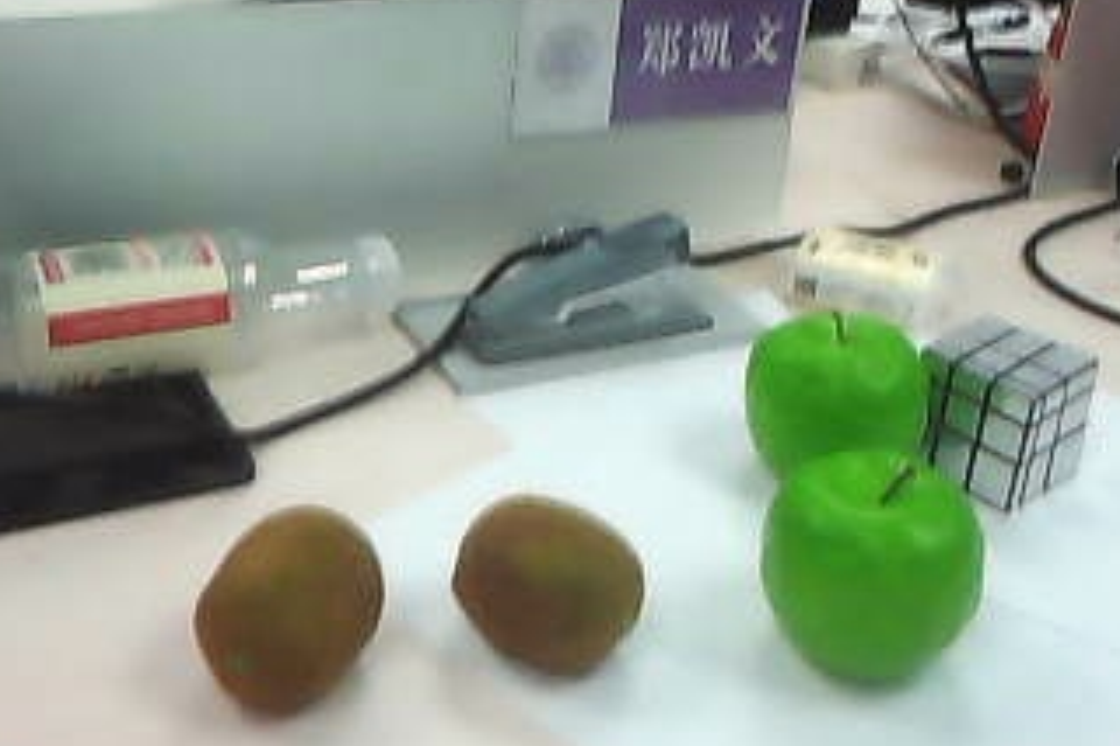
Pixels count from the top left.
Question: Would nudging the green apple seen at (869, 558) leftward in the camera's view give it more room from the plastic bottle seen at (155, 299)?
Answer: no

Question: Scanning this image right to left, as in Arabic, would you reach the green apple before or after the centre?
Answer: before

Question: Towing the green apple and the stapler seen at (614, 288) away from the lens together, is the green apple the trailing one?
Answer: yes

Question: Which way should I push the plastic bottle seen at (155, 299) to get it farther from the stapler: right or left, from the camera's view?
Answer: left

